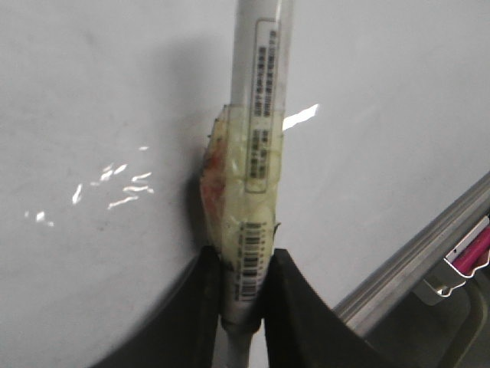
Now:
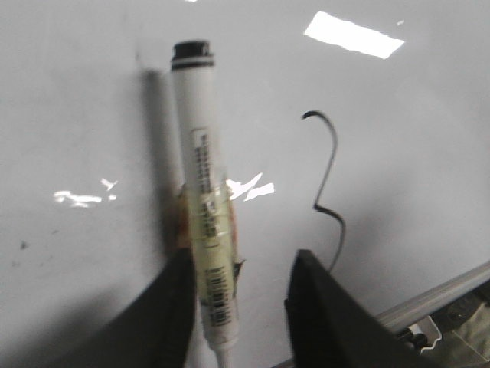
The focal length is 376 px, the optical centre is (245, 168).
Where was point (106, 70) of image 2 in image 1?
out of view
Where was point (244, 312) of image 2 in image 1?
hidden
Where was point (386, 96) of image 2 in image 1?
out of view
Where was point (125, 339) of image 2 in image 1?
on the gripper
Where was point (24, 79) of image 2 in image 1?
out of view
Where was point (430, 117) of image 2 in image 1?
out of view
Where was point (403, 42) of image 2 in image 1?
out of view
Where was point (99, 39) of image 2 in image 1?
out of view
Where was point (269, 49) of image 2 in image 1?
out of view
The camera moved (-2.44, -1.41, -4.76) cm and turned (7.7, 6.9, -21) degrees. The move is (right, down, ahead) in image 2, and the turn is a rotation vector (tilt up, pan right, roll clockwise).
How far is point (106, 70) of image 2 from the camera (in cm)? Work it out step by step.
Match in image 1: out of view, so can't triangulate
Depth ≈ 13.7 cm
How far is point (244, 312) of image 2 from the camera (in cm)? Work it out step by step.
Match in image 1: hidden, so can't triangulate
Depth ≈ 19.2 cm
